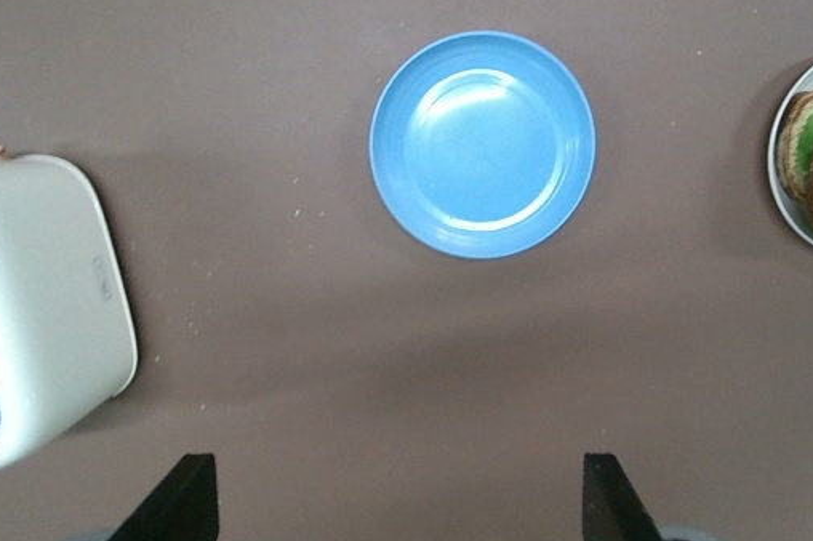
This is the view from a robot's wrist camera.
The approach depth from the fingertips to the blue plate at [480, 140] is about 41.0 cm.
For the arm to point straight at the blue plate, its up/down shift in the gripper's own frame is 10.9 cm up.
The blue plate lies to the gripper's right.
